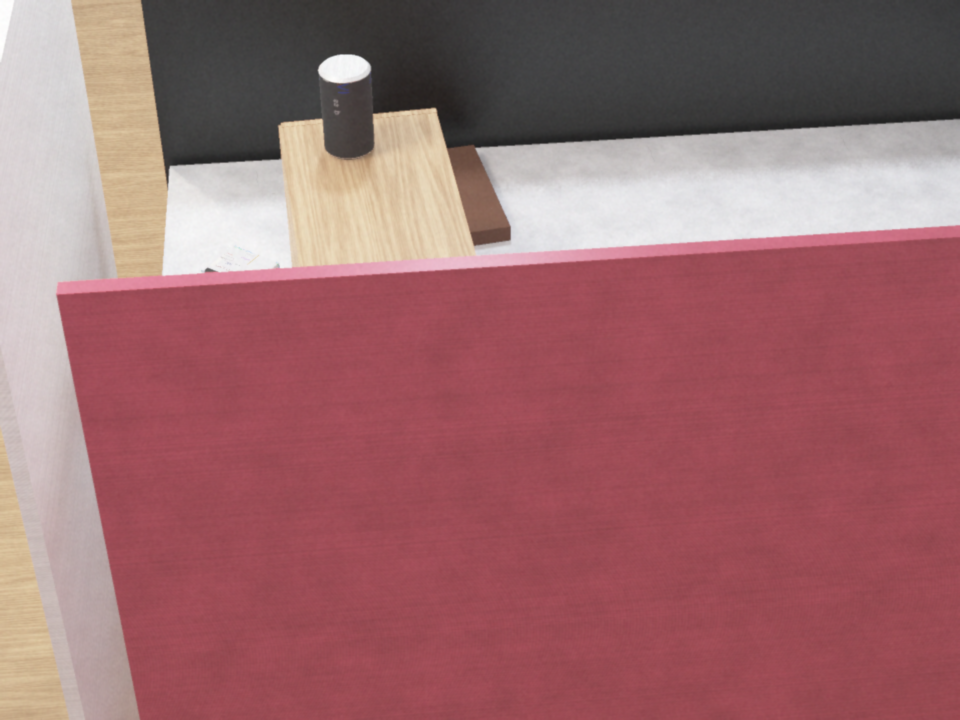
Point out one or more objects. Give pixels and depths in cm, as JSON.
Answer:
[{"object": "can", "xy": [347, 107], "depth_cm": 230.1}]

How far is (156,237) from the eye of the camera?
171.37 inches

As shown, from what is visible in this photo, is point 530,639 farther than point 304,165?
No

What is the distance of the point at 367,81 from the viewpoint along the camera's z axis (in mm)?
2297

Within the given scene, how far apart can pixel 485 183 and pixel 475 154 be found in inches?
3.28

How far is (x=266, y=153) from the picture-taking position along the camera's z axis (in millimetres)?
2894

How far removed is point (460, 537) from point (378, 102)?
1.043 metres

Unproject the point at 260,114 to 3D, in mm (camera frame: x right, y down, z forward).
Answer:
(-345, -385, 2848)

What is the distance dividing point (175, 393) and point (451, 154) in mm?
1095

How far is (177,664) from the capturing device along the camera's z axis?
2.101 meters

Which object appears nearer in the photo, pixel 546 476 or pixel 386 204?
pixel 546 476

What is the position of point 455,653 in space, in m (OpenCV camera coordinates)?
(-0.029, 0.345, 2.135)

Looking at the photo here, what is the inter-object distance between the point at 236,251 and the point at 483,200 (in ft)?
1.257

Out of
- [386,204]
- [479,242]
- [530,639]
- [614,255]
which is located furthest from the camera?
[479,242]

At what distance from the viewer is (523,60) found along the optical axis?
2832 mm

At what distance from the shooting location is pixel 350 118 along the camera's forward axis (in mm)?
2312

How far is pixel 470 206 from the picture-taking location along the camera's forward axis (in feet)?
8.972

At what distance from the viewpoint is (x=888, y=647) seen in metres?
2.202
